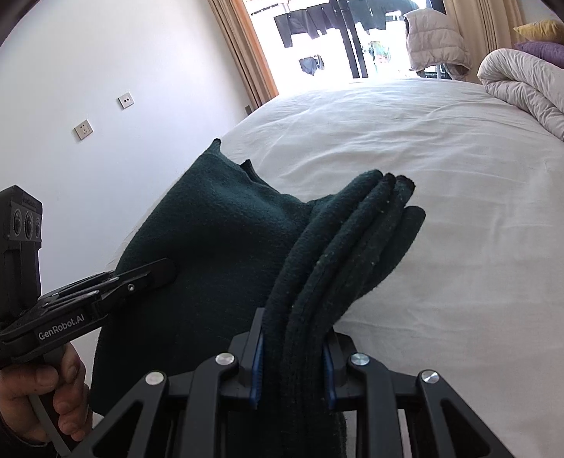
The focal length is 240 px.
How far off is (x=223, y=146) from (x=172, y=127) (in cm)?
94.1

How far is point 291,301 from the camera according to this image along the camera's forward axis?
0.095m

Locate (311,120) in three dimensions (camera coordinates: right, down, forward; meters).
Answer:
(0.092, -0.355, 0.710)

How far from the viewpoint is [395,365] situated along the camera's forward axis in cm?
16.7

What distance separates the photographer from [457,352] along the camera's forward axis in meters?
0.152

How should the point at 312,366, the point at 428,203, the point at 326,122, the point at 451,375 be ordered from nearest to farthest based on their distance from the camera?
the point at 312,366 → the point at 451,375 → the point at 428,203 → the point at 326,122

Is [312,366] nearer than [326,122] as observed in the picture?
Yes

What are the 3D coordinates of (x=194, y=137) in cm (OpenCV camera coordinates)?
(-64.9, -69.1, 159.9)

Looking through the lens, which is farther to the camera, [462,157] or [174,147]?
[174,147]

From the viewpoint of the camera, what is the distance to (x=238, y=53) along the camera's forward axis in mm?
1848

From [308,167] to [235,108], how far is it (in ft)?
6.363

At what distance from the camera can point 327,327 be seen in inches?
3.43

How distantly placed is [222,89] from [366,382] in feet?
7.442

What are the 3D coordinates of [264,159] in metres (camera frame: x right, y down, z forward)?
(-0.043, -0.174, 0.573)

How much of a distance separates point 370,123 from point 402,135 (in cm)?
12.6

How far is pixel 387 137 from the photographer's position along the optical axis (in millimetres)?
494

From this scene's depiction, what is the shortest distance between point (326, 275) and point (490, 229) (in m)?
0.298

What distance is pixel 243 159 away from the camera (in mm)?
614

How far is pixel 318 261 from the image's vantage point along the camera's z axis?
0.099 metres

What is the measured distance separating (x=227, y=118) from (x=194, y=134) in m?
0.488

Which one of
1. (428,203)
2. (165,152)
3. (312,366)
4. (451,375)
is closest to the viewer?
(312,366)

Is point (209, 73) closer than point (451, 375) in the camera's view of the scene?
No

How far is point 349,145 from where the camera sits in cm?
50.3
